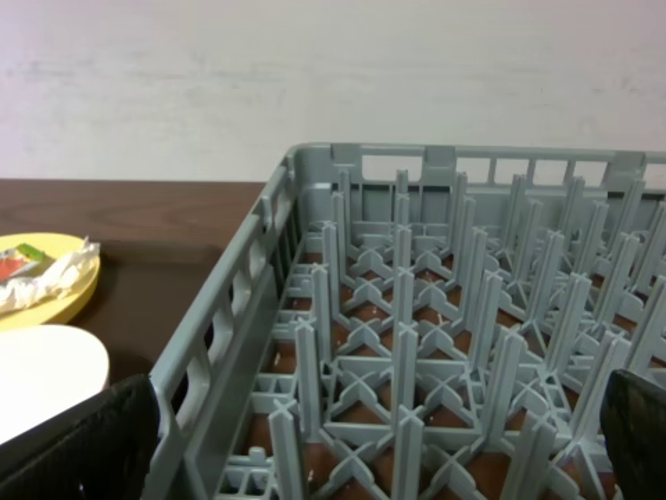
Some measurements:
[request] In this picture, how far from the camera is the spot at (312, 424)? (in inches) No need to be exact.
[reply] That's 11 inches.
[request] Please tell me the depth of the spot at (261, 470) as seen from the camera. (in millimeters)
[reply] I'd say 250 millimeters.
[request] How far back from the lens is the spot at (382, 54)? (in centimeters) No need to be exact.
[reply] Maybe 53 centimeters.
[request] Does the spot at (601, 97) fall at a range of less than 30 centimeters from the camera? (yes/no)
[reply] No
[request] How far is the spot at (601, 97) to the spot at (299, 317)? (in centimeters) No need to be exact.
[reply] Approximately 47 centimeters.
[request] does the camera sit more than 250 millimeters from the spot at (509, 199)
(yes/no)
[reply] Yes
